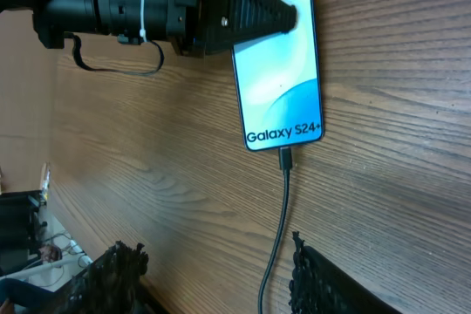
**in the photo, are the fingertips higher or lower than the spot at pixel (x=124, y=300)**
The fingertips are higher in the photo.

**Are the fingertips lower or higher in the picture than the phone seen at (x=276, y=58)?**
In the picture, the fingertips appear lower than the phone seen at (x=276, y=58).

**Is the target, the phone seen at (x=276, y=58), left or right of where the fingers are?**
To bring the tool in line with the phone seen at (x=276, y=58), nudge it right.

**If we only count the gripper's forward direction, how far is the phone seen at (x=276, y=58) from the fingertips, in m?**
Along the tool axis, the phone seen at (x=276, y=58) sits beyond the tool tip by 0.188 meters.

